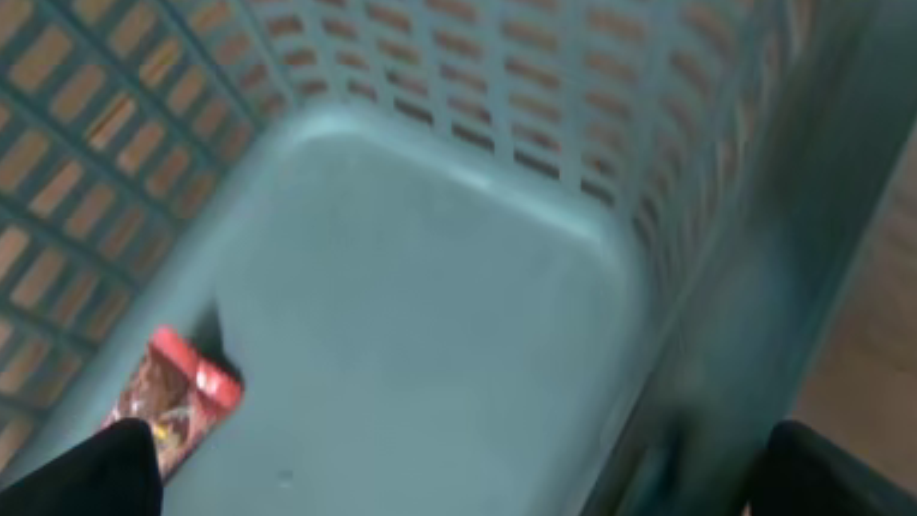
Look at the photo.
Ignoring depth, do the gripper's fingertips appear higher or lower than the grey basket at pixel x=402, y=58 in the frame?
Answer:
The gripper's fingertips are lower in the frame.
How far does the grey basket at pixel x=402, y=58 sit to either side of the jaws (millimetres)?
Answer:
21 mm to the left, approximately.
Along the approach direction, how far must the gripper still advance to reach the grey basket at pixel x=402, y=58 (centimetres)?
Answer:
25.2 cm or so.
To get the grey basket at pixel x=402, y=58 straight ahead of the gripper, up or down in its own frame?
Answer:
You'd move down.
